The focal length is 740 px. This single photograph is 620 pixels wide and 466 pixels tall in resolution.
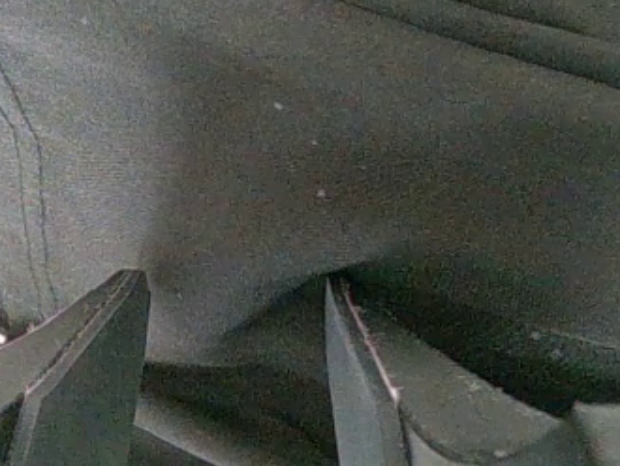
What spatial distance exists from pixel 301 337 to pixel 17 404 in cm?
8.0

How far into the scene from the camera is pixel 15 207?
0.539 ft

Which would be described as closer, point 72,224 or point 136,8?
point 136,8

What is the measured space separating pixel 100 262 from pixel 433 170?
0.275ft

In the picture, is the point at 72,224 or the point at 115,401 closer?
the point at 115,401

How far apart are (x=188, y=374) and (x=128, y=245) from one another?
37 mm

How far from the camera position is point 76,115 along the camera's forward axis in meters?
0.137

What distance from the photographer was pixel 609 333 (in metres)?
0.124

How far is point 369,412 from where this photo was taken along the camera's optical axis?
3.85 inches

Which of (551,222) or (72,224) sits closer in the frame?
(551,222)

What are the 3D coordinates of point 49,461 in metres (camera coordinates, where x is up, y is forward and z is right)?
(-0.028, 0.089, -0.032)

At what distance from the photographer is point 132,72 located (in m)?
0.124

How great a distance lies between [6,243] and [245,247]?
7.0cm

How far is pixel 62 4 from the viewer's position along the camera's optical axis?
0.380 ft

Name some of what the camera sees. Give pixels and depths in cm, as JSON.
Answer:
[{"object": "trousers", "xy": [425, 124], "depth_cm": 11.2}]

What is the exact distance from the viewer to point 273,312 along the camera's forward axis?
0.153 m

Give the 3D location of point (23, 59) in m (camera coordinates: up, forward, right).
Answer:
(0.032, 0.130, -0.052)

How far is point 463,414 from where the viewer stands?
0.079 m
